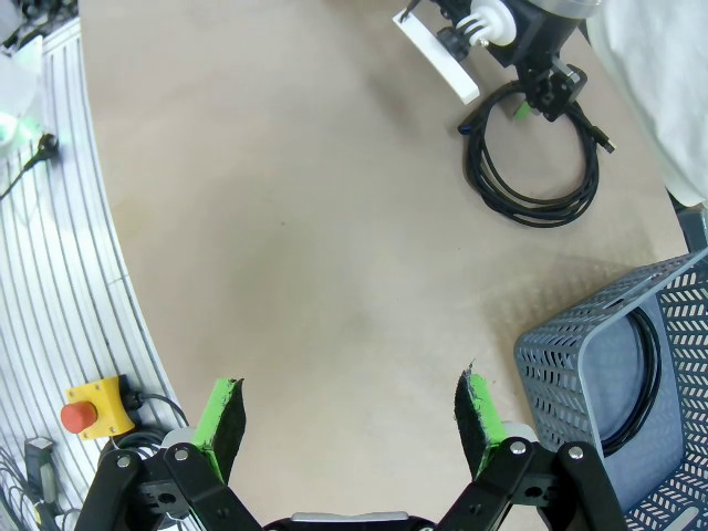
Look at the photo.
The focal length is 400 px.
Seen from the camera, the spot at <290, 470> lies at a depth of 13.3 inches.
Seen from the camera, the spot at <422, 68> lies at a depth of 14.8 inches.
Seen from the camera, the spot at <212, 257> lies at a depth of 13.7 inches.
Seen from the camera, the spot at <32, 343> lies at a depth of 18.2 inches.
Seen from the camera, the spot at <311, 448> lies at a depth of 13.4 inches.
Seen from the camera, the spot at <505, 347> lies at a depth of 14.0 inches.
